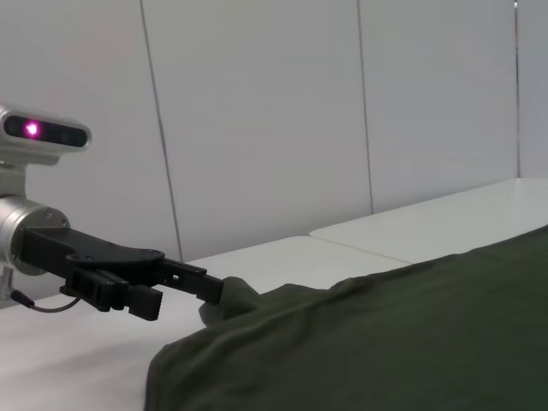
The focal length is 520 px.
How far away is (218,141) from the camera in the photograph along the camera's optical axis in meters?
0.903

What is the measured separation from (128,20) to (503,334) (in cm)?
68.4

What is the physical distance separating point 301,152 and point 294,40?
0.664 feet

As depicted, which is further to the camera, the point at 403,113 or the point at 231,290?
the point at 403,113

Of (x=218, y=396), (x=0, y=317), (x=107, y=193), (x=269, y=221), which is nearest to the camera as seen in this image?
(x=218, y=396)

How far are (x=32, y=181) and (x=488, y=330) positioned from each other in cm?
65.1

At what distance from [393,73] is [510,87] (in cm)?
32.0

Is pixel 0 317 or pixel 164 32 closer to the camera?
pixel 0 317

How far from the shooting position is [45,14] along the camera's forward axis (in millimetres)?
757

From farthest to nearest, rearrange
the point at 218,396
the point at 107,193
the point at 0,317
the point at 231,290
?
the point at 107,193 → the point at 0,317 → the point at 231,290 → the point at 218,396

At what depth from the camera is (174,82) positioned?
854 millimetres

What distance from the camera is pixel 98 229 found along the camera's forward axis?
0.827 metres

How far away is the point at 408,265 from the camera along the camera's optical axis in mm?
699

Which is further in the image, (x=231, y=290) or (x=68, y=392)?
(x=231, y=290)

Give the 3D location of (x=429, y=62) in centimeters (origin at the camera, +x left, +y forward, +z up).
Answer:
(-31.0, 108.0, 29.7)

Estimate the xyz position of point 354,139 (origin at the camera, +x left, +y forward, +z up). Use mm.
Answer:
(-150, 1030, 132)

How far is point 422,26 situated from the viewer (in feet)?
3.474

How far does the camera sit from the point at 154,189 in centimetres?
86.3

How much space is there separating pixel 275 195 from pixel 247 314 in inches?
17.44

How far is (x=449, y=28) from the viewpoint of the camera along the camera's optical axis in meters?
1.088

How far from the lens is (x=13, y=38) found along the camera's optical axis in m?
0.742

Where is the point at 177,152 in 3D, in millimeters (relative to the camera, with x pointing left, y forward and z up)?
(171, 873, 90)

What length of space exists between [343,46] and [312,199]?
0.974 feet
